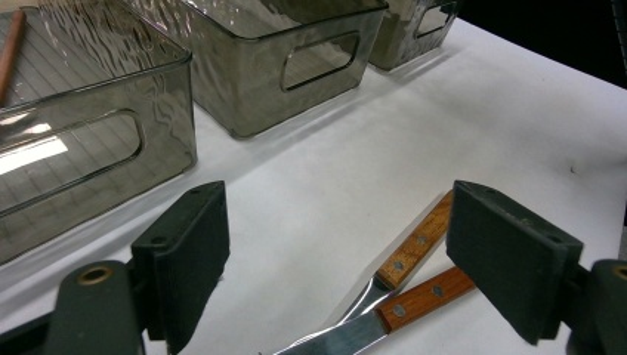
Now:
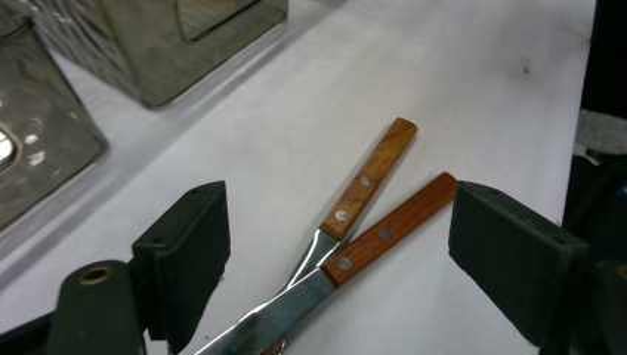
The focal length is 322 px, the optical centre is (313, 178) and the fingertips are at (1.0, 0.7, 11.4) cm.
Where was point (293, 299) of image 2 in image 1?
[347, 334]
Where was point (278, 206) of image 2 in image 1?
[338, 246]
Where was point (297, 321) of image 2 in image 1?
out of view
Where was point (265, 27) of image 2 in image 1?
[341, 90]
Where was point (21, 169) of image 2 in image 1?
[129, 167]
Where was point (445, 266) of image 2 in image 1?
[488, 338]
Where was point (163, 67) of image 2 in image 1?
[257, 105]
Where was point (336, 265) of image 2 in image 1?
[391, 310]
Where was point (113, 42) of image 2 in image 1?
[226, 80]
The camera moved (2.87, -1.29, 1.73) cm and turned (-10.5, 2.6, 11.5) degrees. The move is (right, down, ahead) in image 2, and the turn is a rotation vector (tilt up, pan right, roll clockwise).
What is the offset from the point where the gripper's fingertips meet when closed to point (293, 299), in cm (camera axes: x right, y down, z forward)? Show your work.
Same point in image 1: (347, 334)
Lens distortion: small
Without the rotation = (347, 334) rotated by (10.5, -2.6, -11.5) degrees = (353, 259)
Disparity in x = 353 - 293 = 60 px
Pixels from centre = 353 - 313 = 40 px
Depth = (focal length × move right - pixels from centre × move ahead) / disparity = (322 × 2.87 - 40 × 1.73) / 60 = (924.14 - 69.2) / 60 = 854.94 / 60 = 14.2 cm
Right of the camera = (x - centre x) × depth / focal length = (293 - 313) × 14.2 / 322 = -0.9 cm
Down from the camera = (y - centre y) × depth / focal length = (299 - 178) × 14.2 / 322 = 5.3 cm
From the fingertips = (right, down, depth) - fingertips = (-0.9, 5.3, 14.2) - (1.0, 0.7, 11.4) = (-1.9, 4.6, 2.8) cm
Would closing now pinch that exact spot? no
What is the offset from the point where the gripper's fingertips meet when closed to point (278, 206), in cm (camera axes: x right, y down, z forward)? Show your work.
Same point in image 1: (338, 246)
Lens distortion: small
Without the rotation = (338, 246) rotated by (10.5, -2.6, -11.5) degrees = (330, 182)
Disparity in x = 330 - 278 = 52 px
Pixels from centre = 330 - 313 = 17 px
Depth = (focal length × move right - pixels from centre × move ahead) / disparity = (322 × 2.87 - 17 × 1.73) / 52 = (924.14 - 29.41) / 52 = 894.73 / 52 = 17.2 cm
Right of the camera = (x - centre x) × depth / focal length = (278 - 313) × 17.2 / 322 = -1.9 cm
Down from the camera = (y - centre y) × depth / focal length = (206 - 178) × 17.2 / 322 = 1.5 cm
From the fingertips = (right, down, depth) - fingertips = (-1.9, 1.5, 17.2) - (1.0, 0.7, 11.4) = (-2.9, 0.8, 5.8) cm
Would closing now pinch that exact spot? no
